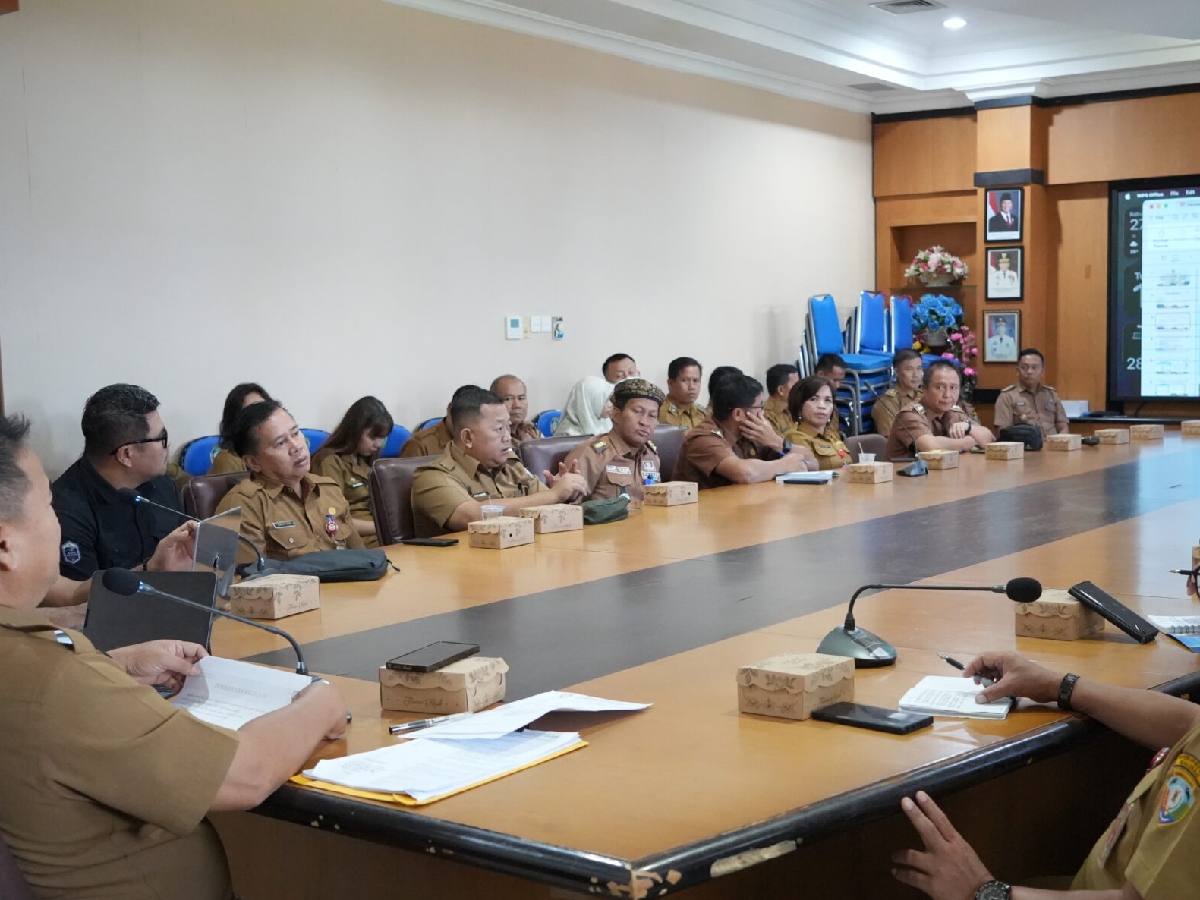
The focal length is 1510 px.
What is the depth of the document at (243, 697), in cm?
216.0
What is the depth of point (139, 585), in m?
2.369
